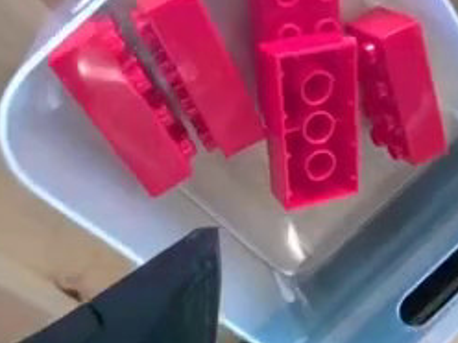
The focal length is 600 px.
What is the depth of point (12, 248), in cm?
25.2
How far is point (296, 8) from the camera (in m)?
0.232
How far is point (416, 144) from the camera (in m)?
0.265
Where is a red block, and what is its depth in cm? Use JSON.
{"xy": [93, 63], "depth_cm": 20.1}
